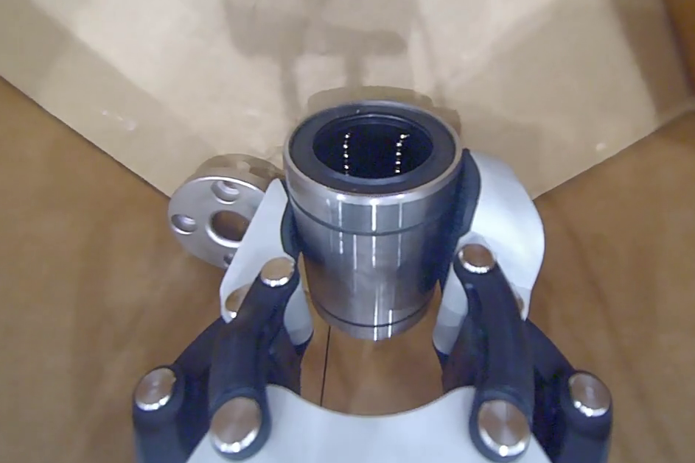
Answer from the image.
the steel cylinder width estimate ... 54 millimetres
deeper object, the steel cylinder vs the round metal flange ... the round metal flange
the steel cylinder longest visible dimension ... 77 millimetres
